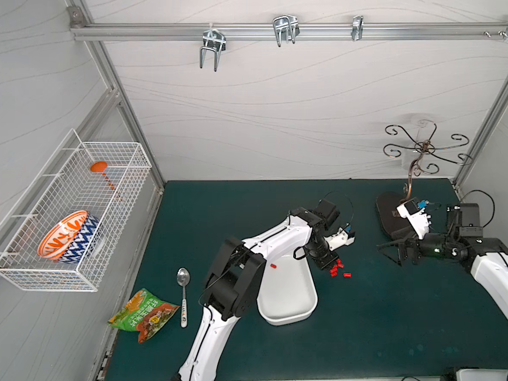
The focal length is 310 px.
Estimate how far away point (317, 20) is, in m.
0.824
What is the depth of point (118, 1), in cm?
79.6
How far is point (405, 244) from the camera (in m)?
0.722
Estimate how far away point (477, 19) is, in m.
0.835
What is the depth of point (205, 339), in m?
0.608
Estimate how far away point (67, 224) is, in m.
0.663
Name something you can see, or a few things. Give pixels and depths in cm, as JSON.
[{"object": "aluminium cross rail", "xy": [79, 30], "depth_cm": 77.9}, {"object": "orange ball on stick", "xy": [98, 167], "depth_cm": 80.0}, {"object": "orange white patterned bowl", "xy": [68, 242], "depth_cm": 58.4}, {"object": "green snack packet", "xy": [145, 314], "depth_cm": 85.8}, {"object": "white wire basket", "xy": [64, 233], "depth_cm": 66.0}, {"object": "copper wire jewelry stand", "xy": [425, 150], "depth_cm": 88.1}]
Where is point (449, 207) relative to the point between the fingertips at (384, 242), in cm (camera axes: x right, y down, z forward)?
10.8, -8.8, -12.4
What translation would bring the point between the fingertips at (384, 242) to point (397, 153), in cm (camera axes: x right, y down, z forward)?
4.2, -23.6, 2.6
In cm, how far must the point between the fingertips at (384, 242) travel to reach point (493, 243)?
26.2
